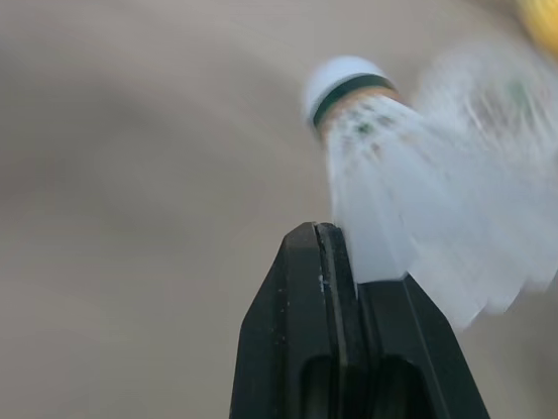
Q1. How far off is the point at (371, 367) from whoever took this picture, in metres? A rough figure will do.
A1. 0.06 metres or so.

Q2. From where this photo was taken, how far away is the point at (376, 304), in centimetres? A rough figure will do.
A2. 6 centimetres.

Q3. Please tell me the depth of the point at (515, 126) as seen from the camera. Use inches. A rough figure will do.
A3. It's roughly 7 inches from the lens.

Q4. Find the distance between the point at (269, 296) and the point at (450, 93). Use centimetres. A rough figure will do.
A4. Roughly 16 centimetres.

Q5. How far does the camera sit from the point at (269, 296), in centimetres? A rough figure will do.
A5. About 7 centimetres.

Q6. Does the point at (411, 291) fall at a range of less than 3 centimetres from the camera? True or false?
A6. false

